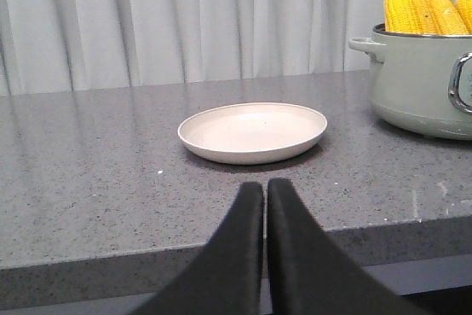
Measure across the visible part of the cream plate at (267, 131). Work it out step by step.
Real size ≈ 18.5 cm
Edge pixels: (181, 138), (324, 128)
Apparent size = √((324 - 181)² + (138 - 128)²) = 143 px
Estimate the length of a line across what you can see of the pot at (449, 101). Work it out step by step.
Real size ≈ 12.1 cm
Edge pixels: (447, 36), (451, 138)
Apparent size = √((451 - 447)² + (138 - 36)²) = 102 px
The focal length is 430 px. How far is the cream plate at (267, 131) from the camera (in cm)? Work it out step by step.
Distance = focal length · real size / apparent size = 430 · 18.5 / 143 = 55.6 cm
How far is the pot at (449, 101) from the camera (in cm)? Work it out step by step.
Distance = focal length · real size / apparent size = 430 · 12.1 / 102 = 51.0 cm
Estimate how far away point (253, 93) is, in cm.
83.8
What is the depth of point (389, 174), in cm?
45.8
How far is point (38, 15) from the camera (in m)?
0.894
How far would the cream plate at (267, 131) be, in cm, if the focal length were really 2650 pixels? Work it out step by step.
Distance = focal length · real size / apparent size = 2650 · 18.5 / 143 = 342.8 cm
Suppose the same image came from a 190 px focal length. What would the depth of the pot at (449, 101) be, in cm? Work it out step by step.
Distance = focal length · real size / apparent size = 190 · 12.1 / 102 = 22.5 cm
